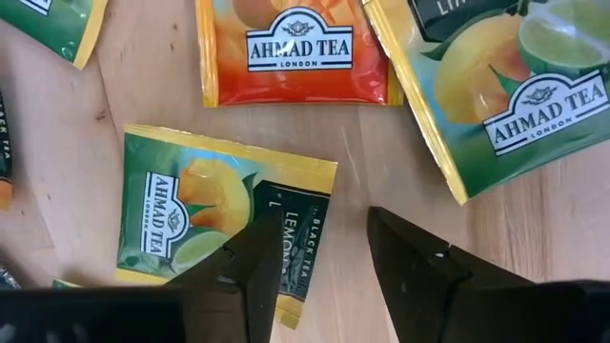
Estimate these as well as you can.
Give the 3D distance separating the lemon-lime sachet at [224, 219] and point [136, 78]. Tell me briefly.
roughly 5.9 centimetres

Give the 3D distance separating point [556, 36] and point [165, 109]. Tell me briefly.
roughly 12.2 centimetres

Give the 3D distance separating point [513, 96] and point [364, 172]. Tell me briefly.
roughly 4.9 centimetres

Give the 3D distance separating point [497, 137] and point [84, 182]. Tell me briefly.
roughly 14.8 centimetres

